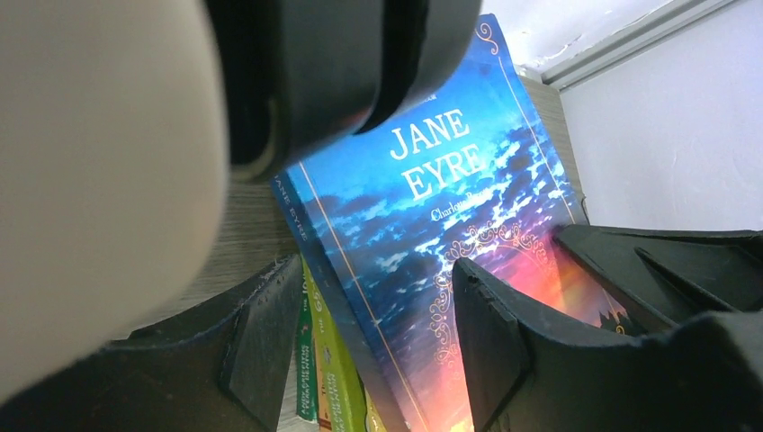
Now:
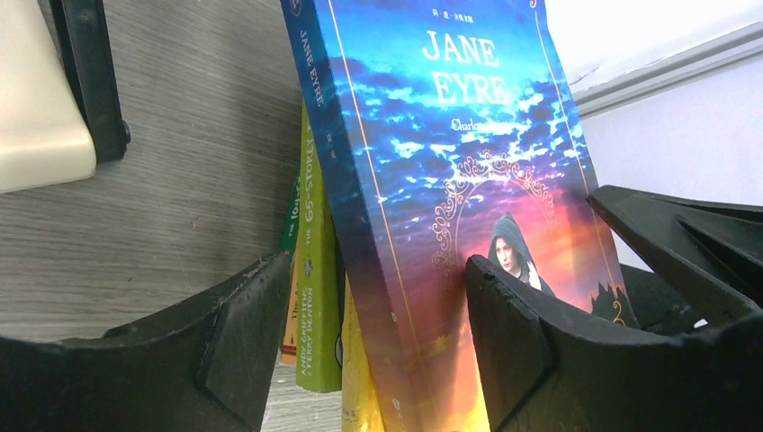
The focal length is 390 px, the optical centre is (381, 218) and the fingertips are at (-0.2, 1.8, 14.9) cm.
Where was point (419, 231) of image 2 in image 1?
[417, 337]
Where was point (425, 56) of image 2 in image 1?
[394, 159]
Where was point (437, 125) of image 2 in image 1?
[418, 224]
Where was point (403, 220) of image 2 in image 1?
[401, 332]
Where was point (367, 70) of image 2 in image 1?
[341, 201]
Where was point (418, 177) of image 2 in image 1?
[408, 285]
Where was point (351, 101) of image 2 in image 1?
[332, 238]
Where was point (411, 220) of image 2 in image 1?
[409, 330]
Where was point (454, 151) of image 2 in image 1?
[439, 243]
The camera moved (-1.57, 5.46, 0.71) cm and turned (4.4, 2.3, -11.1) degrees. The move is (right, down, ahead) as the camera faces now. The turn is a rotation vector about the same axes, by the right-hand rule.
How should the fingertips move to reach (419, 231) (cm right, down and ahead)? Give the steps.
Same point in image 1: (417, 337)
Lens distortion: small
Without the rotation = (417, 337) rotated by (-4.4, -2.3, 11.1) degrees = (375, 374)
Shift in y = 374 - 231 = 143 px
Pixels from centre = 374 - 218 = 156 px
Depth = (focal length * move down - pixels from centre * move ahead) / shift = (390 * 5.46 - 156 * 0.71) / 143 = (2129.4 - 110.76) / 143 = 2018.64 / 143 = 14.1 cm
Right of the camera = (x - centre x) * depth / focal length = (419 - 381) * 14.1 / 390 = 1.4 cm
Down from the camera = (y - centre y) * depth / focal length = (231 - 218) * 14.1 / 390 = 0.5 cm
Offset = (right, down, depth) - fingertips = (1.4, 0.5, 14.1) - (-0.2, 1.8, 14.9) = (1.6, -1.3, -0.8) cm
Is that point where the fingertips would close? maybe
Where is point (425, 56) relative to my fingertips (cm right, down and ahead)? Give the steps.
Same point in image 1: (394, 159)
Lens distortion: small
Without the rotation = (394, 159) rotated by (-4.4, -2.3, 11.1) degrees = (387, 191)
Shift in y = 191 - 56 = 135 px
Pixels from centre = 191 - 218 = -27 px
Depth = (focal length * move down - pixels from centre * move ahead) / shift = (390 * 5.46 - (-27) * 0.71) / 135 = (2129.4 - (-19.17)) / 135 = 2148.57 / 135 = 15.9 cm
Right of the camera = (x - centre x) * depth / focal length = (425 - 381) * 15.9 / 390 = 1.8 cm
Down from the camera = (y - centre y) * depth / focal length = (56 - 218) * 15.9 / 390 = -6.6 cm
Offset = (right, down, depth) - fingertips = (1.8, -6.6, 15.9) - (-0.2, 1.8, 14.9) = (2.0, -8.4, 1.0) cm
Is that point where the fingertips would close? no
